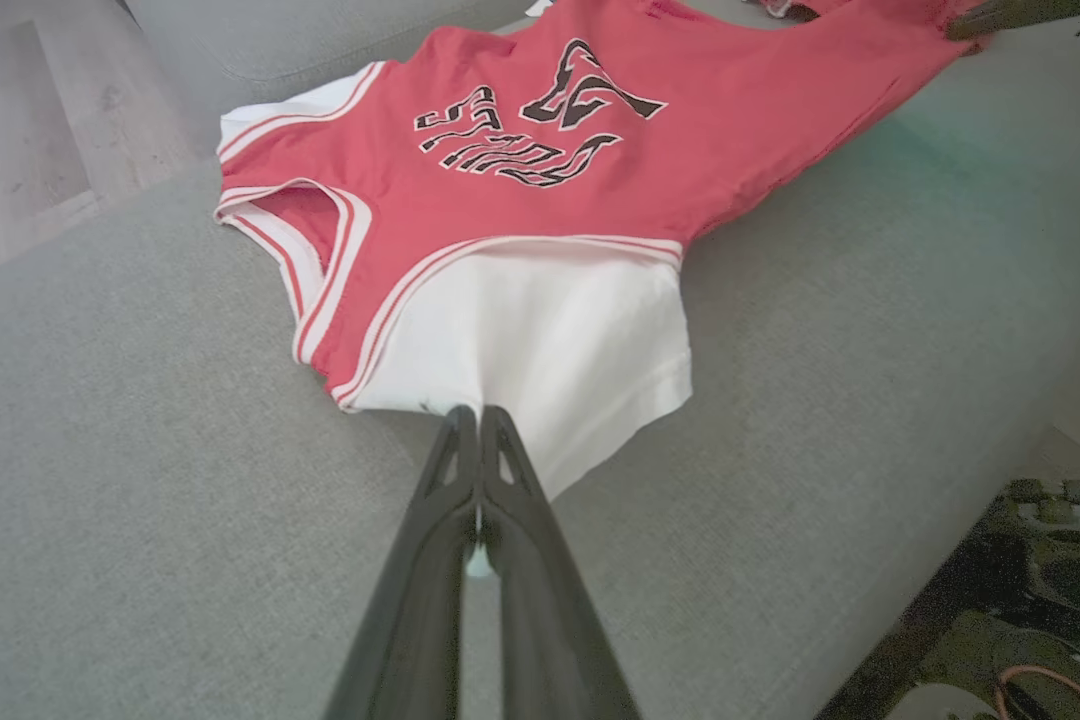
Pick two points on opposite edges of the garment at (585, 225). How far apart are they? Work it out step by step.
Real span ~ 33.9 cm
Edges: (294, 341), (902, 101)
Apparent span = sqrt((902 - 294)**2 + (341 - 101)**2) = 654 px
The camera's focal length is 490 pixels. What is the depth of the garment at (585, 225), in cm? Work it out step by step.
Depth = focal length * real span / apparent span = 490 * 33.9 / 654 = 25.4 cm
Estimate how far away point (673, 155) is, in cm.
26.1
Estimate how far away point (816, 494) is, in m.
0.210
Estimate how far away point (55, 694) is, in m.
0.183
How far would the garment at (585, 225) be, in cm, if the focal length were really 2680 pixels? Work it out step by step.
Depth = focal length * real span / apparent span = 2680 * 33.9 / 654 = 138.9 cm
